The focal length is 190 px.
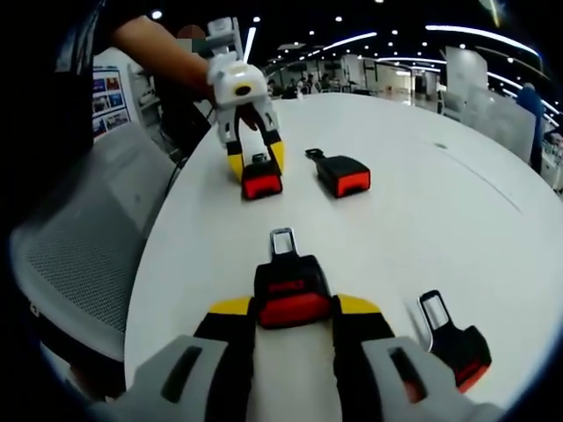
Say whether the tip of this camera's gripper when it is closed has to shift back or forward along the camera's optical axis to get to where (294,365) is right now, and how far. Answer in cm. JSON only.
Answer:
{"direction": "back", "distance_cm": 3.6}

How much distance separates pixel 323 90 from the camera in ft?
14.528

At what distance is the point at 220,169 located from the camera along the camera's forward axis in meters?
0.340

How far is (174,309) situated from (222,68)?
0.983 ft

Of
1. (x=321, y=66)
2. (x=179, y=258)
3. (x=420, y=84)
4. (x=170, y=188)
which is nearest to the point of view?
(x=179, y=258)

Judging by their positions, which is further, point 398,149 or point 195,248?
point 398,149

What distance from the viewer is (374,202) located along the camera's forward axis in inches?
7.68

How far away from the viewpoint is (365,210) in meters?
0.188

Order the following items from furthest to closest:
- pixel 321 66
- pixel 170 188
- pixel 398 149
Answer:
1. pixel 321 66
2. pixel 170 188
3. pixel 398 149

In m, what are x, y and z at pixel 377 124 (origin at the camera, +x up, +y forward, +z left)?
(0.266, 0.449, -0.261)

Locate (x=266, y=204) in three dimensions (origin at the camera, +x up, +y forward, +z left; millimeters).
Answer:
(14, 225, 27)

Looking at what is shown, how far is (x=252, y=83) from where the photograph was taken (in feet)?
0.664

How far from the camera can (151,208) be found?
0.923 feet

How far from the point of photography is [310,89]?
174.62 inches

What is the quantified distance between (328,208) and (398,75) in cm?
668.4

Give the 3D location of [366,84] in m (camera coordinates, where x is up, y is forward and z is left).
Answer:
(4.270, 4.549, -2.552)

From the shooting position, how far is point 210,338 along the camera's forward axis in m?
0.061

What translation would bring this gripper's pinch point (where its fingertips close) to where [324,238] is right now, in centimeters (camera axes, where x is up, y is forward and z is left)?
(4.0, 4.3, -2.9)

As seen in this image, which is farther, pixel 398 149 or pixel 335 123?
pixel 335 123

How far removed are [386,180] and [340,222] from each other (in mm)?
108

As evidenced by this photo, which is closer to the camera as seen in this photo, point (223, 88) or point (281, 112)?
point (223, 88)

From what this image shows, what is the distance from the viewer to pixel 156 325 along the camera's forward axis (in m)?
0.113

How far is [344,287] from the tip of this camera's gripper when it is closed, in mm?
39

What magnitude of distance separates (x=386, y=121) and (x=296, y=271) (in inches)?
22.42

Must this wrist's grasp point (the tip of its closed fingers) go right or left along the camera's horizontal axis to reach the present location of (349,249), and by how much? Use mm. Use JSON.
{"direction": "right", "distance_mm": 50}

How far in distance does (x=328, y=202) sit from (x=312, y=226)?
0.041 metres

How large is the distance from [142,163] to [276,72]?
6928 mm
